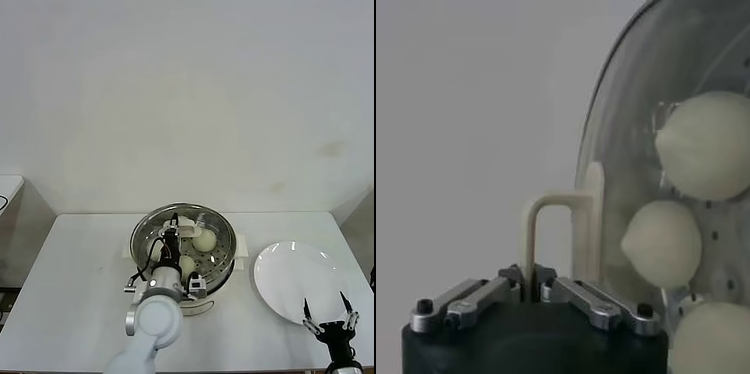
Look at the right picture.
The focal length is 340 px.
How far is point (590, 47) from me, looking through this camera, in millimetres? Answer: around 502 mm
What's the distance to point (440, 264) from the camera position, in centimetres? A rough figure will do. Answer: around 48 cm
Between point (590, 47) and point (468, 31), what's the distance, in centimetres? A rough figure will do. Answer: around 18 cm
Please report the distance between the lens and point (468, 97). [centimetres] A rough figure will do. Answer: around 48 cm
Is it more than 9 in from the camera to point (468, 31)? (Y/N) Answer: Y
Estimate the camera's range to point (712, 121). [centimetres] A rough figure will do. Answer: around 23 cm
